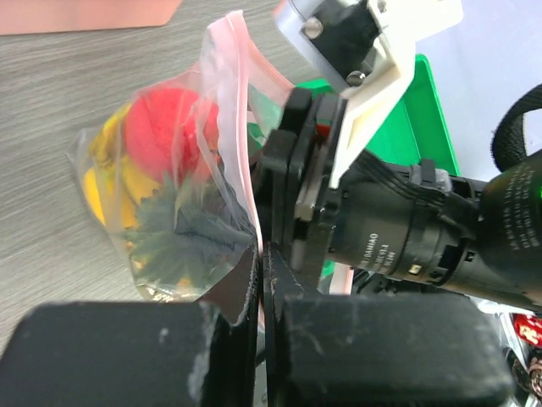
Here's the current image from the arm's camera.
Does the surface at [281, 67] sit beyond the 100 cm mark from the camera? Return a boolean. false
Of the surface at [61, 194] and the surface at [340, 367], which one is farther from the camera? Between the surface at [61, 194] and the surface at [340, 367], the one that lies farther from the camera is the surface at [61, 194].
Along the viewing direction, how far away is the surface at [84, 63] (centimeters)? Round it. The depth at the surface at [84, 63] is 36 cm.
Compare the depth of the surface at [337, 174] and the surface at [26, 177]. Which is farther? Comparing how far the surface at [337, 174] and the surface at [26, 177] are from the camera, the farther is the surface at [26, 177].
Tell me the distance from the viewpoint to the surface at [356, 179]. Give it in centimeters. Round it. The depth of the surface at [356, 179] is 15 cm.
